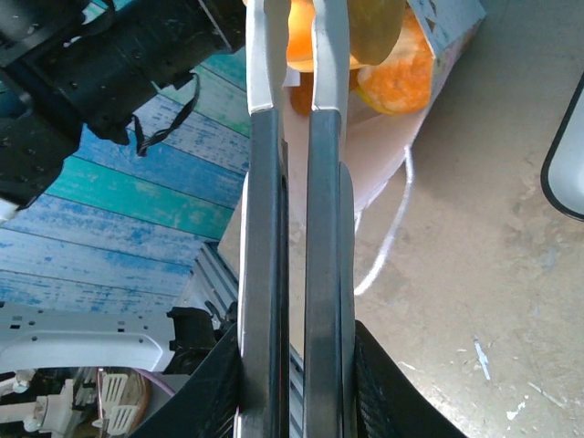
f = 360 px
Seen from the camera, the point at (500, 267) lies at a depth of 33cm.
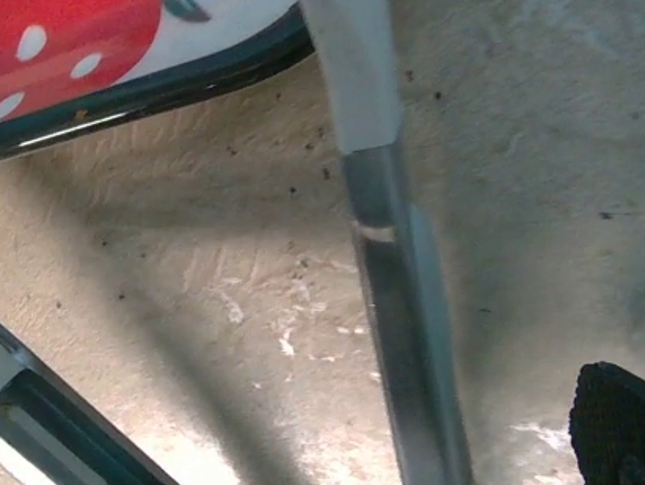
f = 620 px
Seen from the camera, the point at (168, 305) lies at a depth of 13cm.
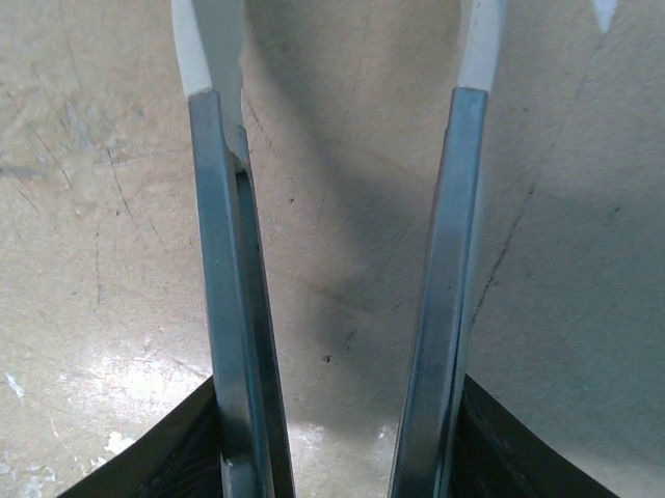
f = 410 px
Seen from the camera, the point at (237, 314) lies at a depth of 8cm.
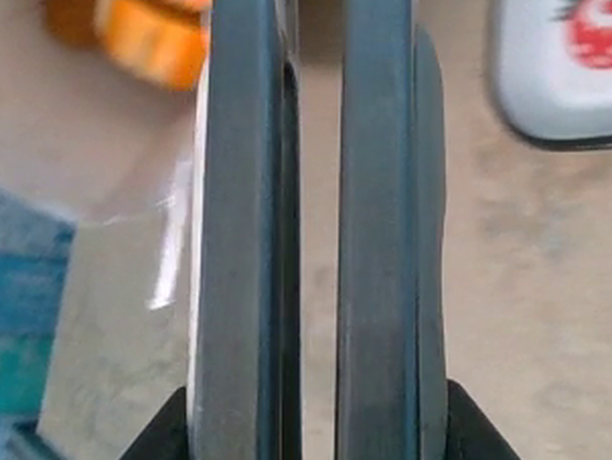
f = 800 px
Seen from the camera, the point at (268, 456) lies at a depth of 8cm.
